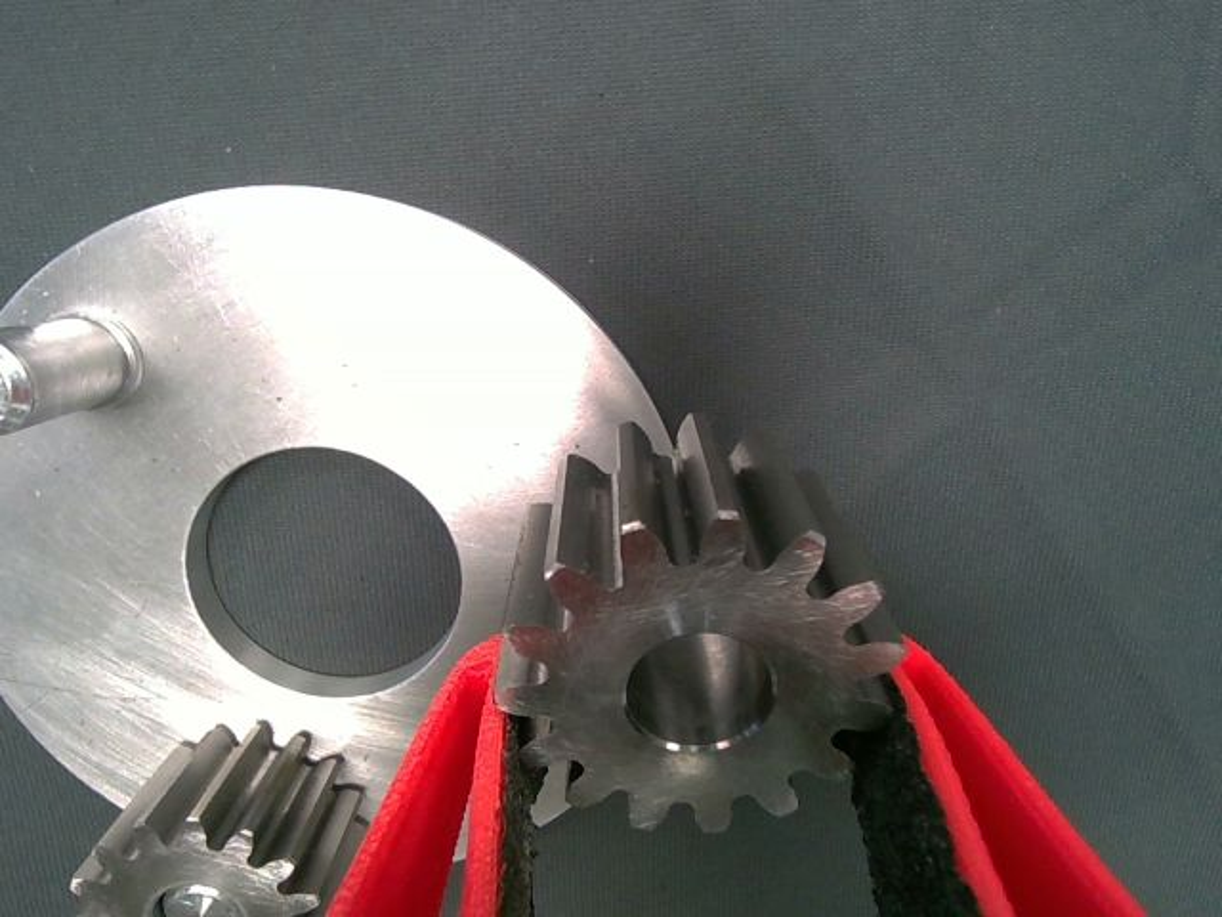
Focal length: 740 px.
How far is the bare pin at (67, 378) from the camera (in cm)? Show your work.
True size: about 1.4 cm
Edges: (56, 318), (74, 412)
Size in the image = sqrt((74 - 56)^2 + (412 - 318)^2) = 96 px
Depth = focal length * true size / size in the image = 740 * 1.4 / 96 = 10.8 cm
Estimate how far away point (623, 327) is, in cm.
13.0
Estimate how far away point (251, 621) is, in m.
0.14
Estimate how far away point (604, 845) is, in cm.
16.2
